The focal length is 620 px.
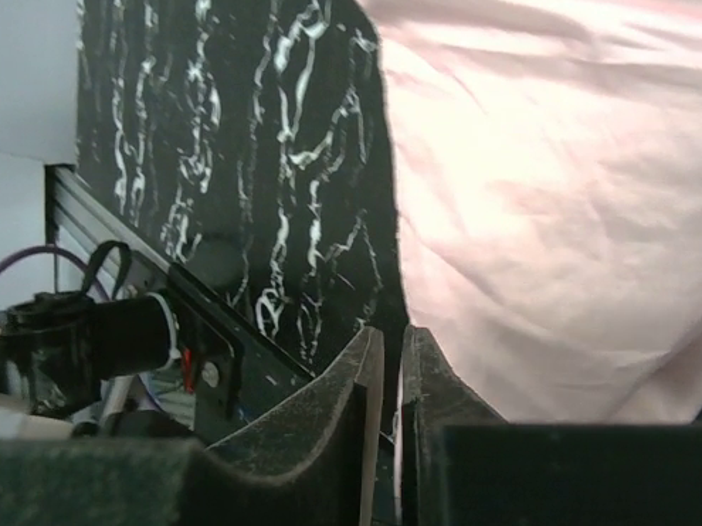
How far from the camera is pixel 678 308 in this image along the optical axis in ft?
0.44

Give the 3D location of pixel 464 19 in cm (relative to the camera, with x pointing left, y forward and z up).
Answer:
(-2.9, 15.2, 6.1)

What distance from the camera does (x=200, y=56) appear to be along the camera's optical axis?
1.508 feet

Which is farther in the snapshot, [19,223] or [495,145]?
[19,223]

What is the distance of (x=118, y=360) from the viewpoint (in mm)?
487

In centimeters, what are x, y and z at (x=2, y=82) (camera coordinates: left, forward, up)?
(35.0, 66.2, 18.2)

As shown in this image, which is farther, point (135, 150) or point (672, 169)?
point (135, 150)

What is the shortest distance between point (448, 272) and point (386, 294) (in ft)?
0.57

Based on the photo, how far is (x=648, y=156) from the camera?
13.1 cm

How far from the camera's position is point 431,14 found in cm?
15.7

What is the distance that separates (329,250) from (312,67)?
107 millimetres

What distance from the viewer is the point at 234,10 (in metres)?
0.42

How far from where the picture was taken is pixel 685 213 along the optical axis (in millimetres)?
130

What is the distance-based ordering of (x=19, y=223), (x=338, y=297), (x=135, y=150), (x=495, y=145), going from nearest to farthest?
1. (x=495, y=145)
2. (x=338, y=297)
3. (x=135, y=150)
4. (x=19, y=223)

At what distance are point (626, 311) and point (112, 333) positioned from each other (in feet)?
1.39

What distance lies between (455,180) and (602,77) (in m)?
0.04

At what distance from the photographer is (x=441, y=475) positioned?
0.124 feet

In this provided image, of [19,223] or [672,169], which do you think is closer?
[672,169]

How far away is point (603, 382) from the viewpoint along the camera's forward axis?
0.485 ft

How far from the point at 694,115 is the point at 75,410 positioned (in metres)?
0.44

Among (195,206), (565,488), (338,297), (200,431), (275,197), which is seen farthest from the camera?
(200,431)

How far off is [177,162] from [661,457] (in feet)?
1.66

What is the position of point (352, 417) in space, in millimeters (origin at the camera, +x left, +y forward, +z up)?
(0, 97, -24)
